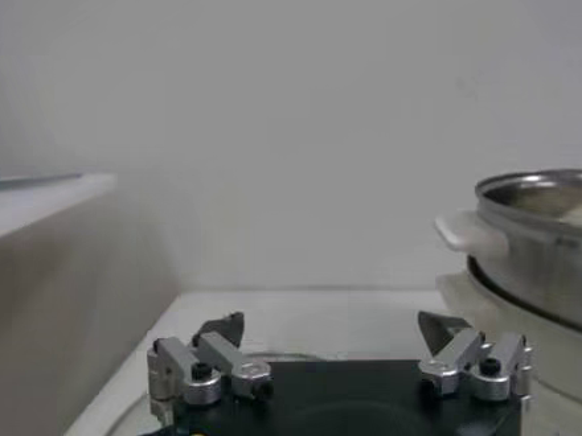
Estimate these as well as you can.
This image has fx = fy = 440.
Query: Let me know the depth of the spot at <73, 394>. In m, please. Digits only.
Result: 0.831
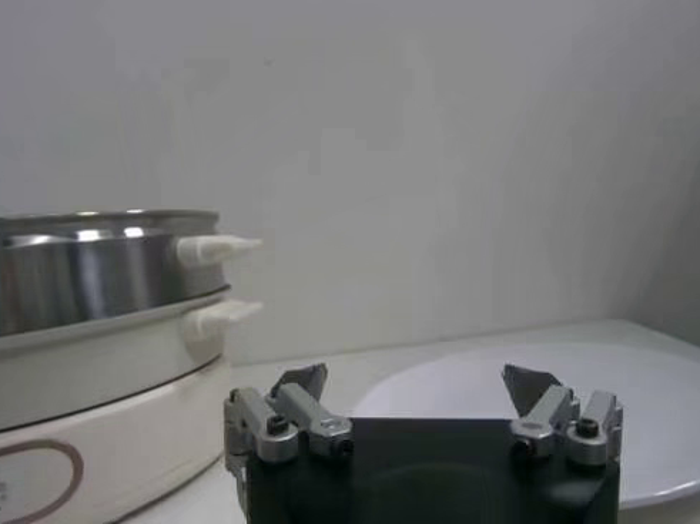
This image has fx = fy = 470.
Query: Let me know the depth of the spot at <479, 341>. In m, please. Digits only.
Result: 0.704
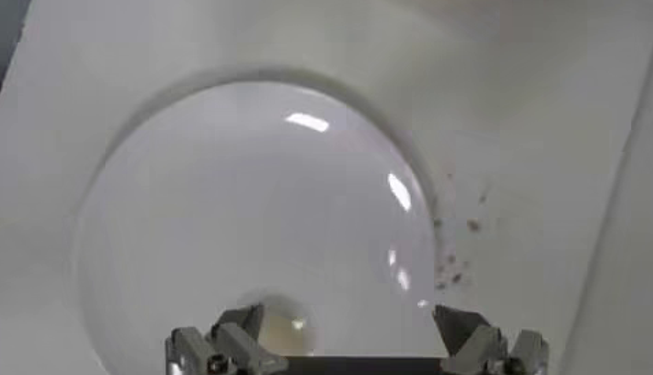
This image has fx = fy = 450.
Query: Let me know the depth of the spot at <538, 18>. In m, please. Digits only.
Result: 0.472
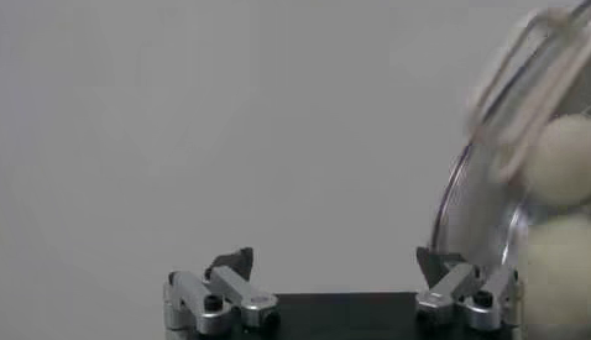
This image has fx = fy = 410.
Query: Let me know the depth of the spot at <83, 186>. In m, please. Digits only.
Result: 0.585
